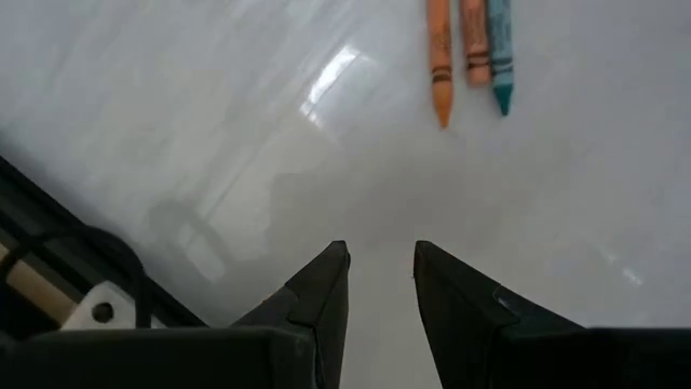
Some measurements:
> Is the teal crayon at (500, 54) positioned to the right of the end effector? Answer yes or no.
Yes
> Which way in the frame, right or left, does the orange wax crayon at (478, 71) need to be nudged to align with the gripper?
left
